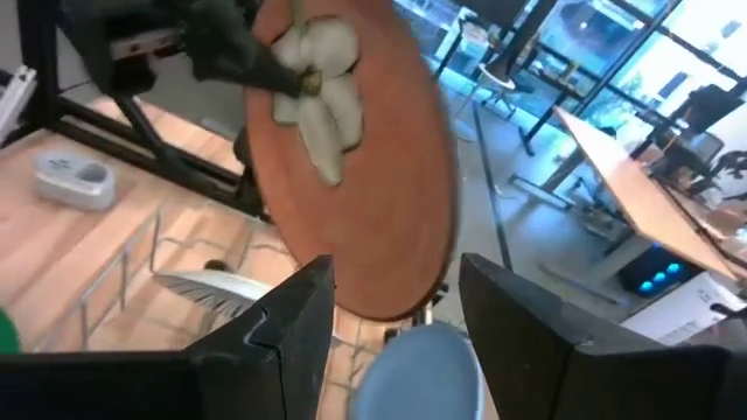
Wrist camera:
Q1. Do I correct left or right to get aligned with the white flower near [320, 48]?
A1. From what I can see, left.

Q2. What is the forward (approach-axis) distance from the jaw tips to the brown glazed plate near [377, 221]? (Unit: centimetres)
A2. The brown glazed plate near [377, 221] is 11.2 centimetres ahead.

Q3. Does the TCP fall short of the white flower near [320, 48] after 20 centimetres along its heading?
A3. No

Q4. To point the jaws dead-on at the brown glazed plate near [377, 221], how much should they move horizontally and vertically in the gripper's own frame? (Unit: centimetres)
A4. In the end effector's frame, pointing the fingers straight at the brown glazed plate near [377, 221] calls for a shift of 0.7 centimetres to the left and 3.1 centimetres down.

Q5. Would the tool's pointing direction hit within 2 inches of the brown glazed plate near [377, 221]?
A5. Yes

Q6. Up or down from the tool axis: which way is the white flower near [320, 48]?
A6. To aim directly at the white flower near [320, 48], the end effector must shift, in its own frame, up.

